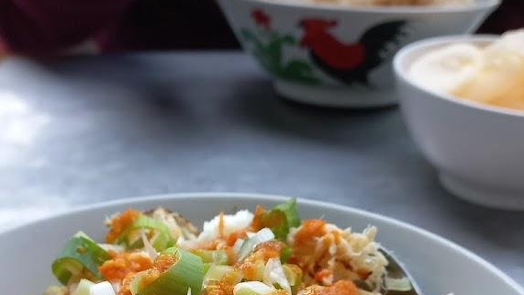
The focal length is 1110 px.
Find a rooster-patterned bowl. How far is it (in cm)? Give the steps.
Pixel: (336, 32)
Opposite edges: (234, 29), (473, 29)
Span in pixels = 473 - 234 = 239 px
Physical span ≈ 12.7 cm
Distance from the camera = focal length × physical span / span in pixels = 1110 × 12.7 / 239 = 59.0 cm
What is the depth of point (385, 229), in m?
0.43
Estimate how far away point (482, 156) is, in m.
0.50
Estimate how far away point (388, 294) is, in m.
0.42
